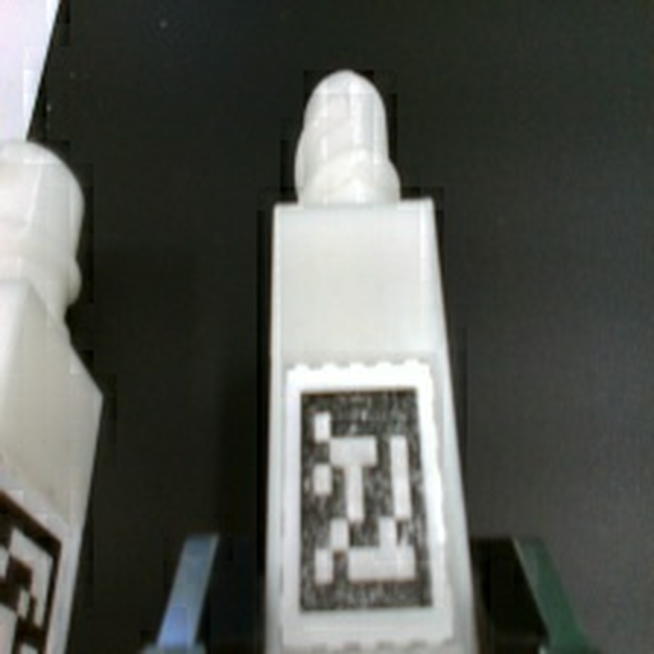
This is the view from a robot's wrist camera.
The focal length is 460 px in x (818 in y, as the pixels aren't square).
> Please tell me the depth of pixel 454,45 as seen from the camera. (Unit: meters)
0.144 meters
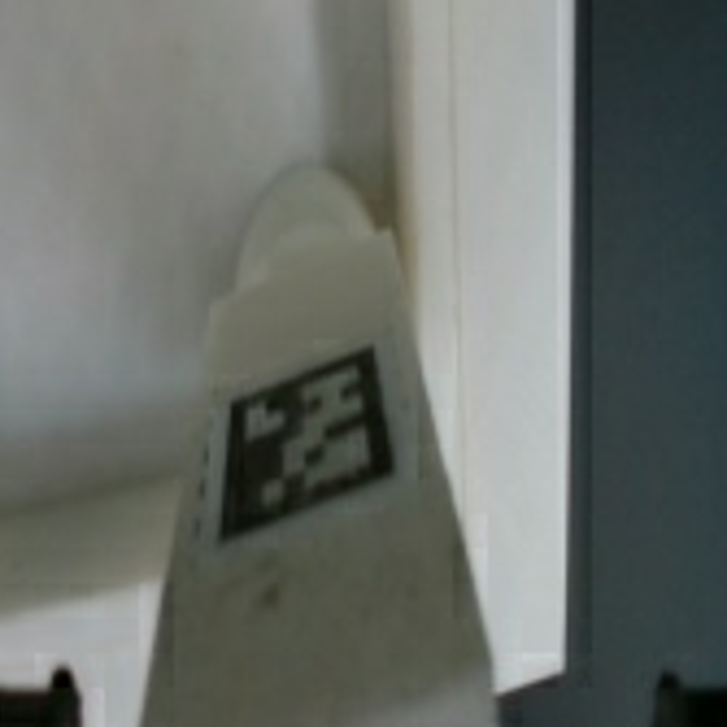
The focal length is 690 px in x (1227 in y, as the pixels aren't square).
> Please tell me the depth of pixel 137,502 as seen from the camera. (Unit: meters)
0.151 meters
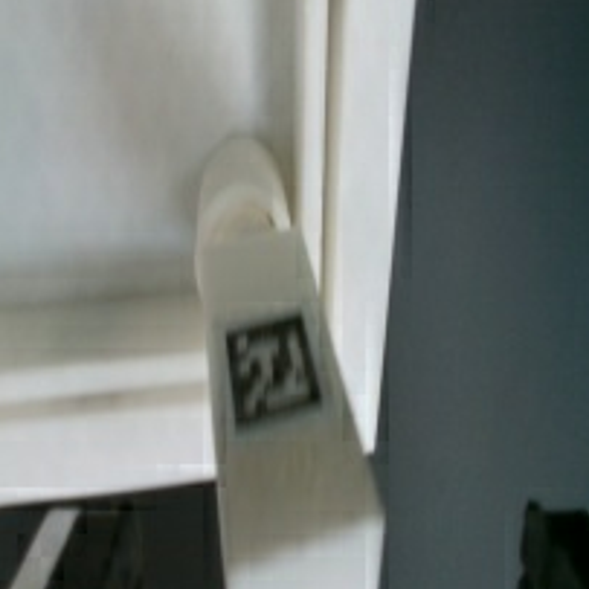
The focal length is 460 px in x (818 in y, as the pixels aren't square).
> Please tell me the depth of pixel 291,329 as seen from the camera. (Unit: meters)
0.117 meters
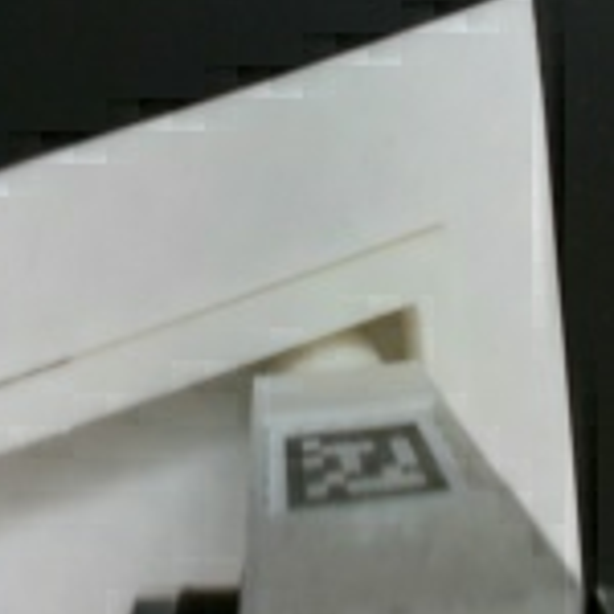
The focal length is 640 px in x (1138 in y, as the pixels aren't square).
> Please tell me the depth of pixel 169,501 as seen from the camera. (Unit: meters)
0.150 meters
